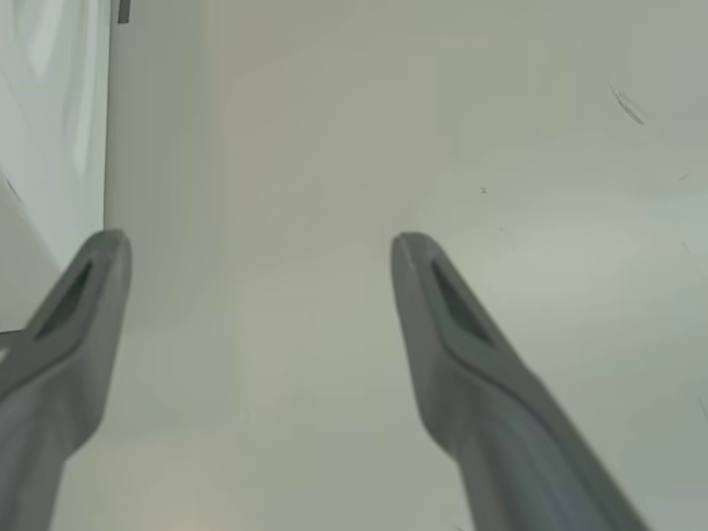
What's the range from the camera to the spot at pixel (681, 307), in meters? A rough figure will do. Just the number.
0.51
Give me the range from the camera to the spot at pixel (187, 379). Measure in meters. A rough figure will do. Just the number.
0.45
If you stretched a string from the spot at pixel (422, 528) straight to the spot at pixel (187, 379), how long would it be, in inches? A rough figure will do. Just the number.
7
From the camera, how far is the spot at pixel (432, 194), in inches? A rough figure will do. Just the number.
22
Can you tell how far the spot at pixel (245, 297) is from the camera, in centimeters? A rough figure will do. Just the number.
49
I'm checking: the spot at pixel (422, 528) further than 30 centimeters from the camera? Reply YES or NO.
YES
